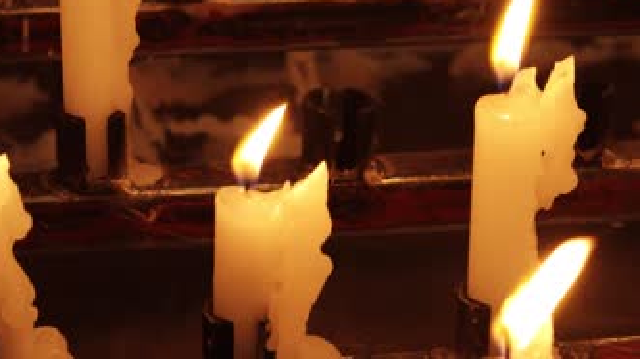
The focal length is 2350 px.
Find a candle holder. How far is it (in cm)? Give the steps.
Position in the image: (339, 129)
Endpoints: (335, 91), (339, 169)
Size in the image = √((339 - 335)² + (169 - 91)²) = 78 px
True size ≈ 2.7 cm
Distance from the camera = focal length × true size / size in the image = 2350 × 2.7 / 78 = 81.3 cm
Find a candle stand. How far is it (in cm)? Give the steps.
Position in the image: (77, 150)
Endpoints: (56, 162), (125, 135)
Size in the image = √((125 - 56)² + (162 - 135)²) = 74 px
True size ≈ 2.5 cm
Distance from the camera = focal length × true size / size in the image = 2350 × 2.5 / 74 = 79.4 cm
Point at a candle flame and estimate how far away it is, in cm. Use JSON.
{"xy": [516, 25], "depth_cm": 70.5}
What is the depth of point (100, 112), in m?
0.78
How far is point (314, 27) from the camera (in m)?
0.94
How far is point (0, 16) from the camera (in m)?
0.91
